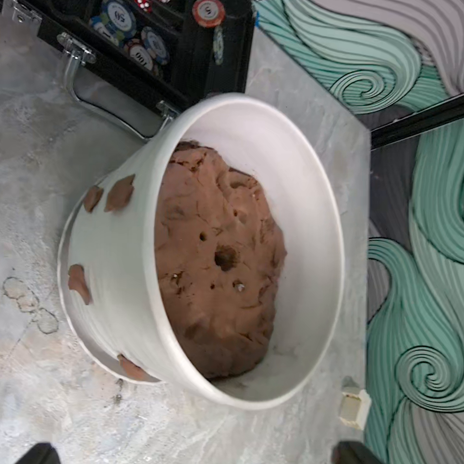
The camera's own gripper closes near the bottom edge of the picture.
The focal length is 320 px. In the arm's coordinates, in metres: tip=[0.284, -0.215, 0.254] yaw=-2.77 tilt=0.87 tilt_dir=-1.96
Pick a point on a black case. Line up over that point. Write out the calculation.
Black case: pixel (64, 2)
Going straight down, the gripper lands at: (23, 364)
Gap right in the picture ≈ 0.012 m
Gap up in the picture ≈ 0.317 m
Picture right, in the arm's axes = (cos(yaw), sin(yaw)) = (cos(-2.77), sin(-2.77)) = (-0.932, -0.363)
Picture up, in the arm's axes = (-sin(yaw), cos(yaw)) = (0.363, -0.932)
Move = gap right × picture right + gap up × picture up = 0.012 × (-0.932, -0.363) + 0.317 × (0.363, -0.932) = (0.104, -0.300) m
Target = tip + move = (0.284, -0.215) + (0.104, -0.300) = (0.388, -0.515) m
Length of the move = √(0.104² + (-0.300)²) = 0.318 m
Lined up already (within 0.02 m)? 0.318 ≥ 0.02, so no
